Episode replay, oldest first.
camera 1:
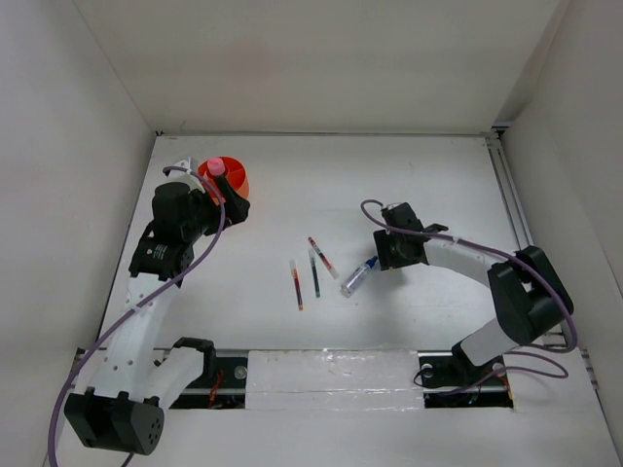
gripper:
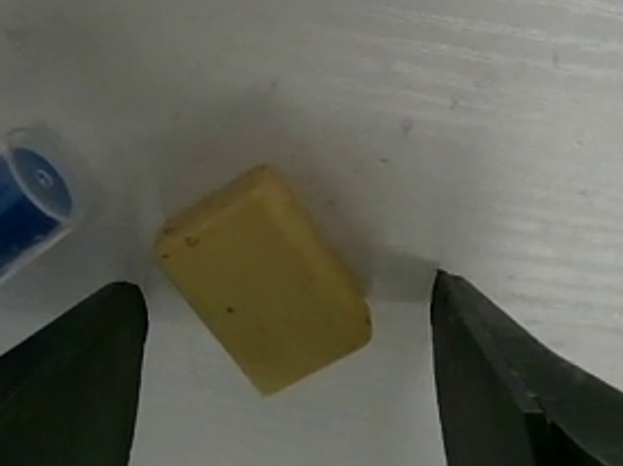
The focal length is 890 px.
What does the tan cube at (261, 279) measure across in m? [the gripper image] 0.023 meters
